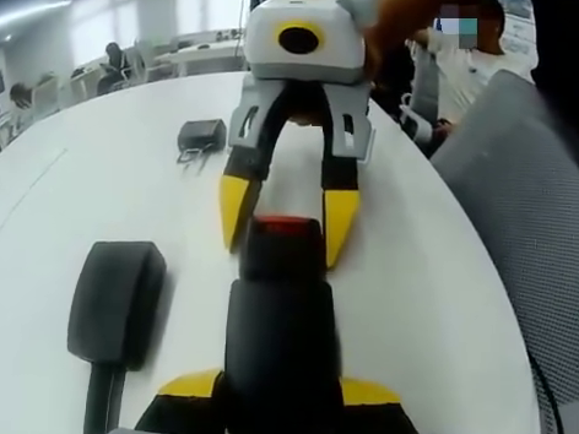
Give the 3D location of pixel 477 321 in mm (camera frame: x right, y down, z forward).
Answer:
(139, 69, 142)

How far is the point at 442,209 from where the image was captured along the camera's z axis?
23.5cm

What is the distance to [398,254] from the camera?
184mm

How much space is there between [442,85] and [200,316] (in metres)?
1.140

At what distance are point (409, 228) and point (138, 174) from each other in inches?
10.70

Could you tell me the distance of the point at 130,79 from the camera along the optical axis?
9.027 feet

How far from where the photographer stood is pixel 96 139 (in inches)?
13.26

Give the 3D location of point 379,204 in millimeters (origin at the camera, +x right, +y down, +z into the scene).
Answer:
(82, -13, 227)

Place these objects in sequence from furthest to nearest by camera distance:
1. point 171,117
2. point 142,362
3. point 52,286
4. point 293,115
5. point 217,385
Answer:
point 171,117
point 293,115
point 52,286
point 142,362
point 217,385

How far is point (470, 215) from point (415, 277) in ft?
0.499

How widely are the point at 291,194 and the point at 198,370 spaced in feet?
0.522

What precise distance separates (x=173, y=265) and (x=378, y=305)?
0.138 metres

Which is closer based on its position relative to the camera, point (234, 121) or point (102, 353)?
point (102, 353)

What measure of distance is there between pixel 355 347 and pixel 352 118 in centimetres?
14.8

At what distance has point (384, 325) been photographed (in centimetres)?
14.0

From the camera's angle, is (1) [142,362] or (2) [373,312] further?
(2) [373,312]

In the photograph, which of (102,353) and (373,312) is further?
(373,312)

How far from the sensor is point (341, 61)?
0.494 ft

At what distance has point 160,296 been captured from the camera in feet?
0.467

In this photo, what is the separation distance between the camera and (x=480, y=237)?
229 mm

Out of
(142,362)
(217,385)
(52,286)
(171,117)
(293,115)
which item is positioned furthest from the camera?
(171,117)

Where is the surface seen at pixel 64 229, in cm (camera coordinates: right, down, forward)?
(-21.3, 0.2, 18.0)

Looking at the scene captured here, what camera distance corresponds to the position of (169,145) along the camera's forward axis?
29.6 centimetres
